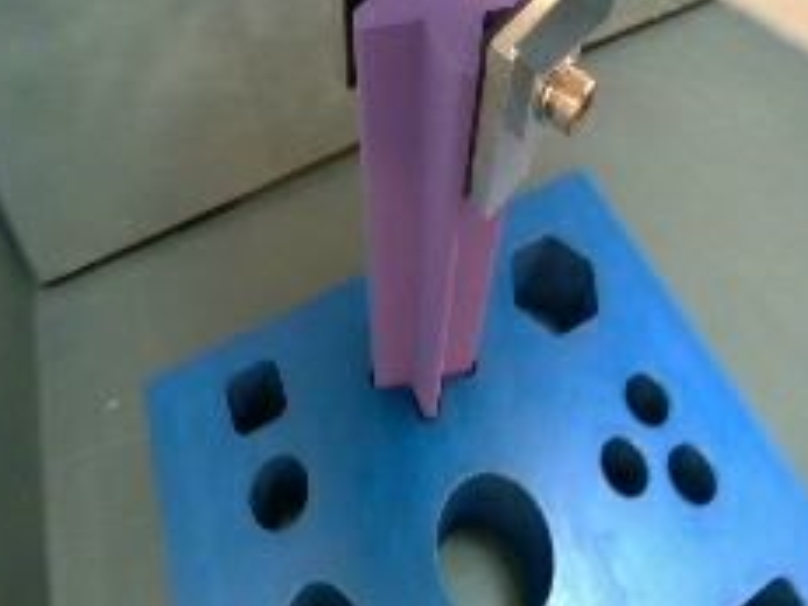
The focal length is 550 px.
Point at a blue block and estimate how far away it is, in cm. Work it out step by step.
Position in the image: (641, 506)
Opposite edges: (152, 422), (753, 422)
Apparent span = 753 - 152 = 601 px
Real span ≈ 24.7 cm
Depth = focal length · real span / apparent span = 550 · 24.7 / 601 = 22.6 cm
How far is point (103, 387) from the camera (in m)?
0.287
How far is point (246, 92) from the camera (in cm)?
34.4
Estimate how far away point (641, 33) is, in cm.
43.8
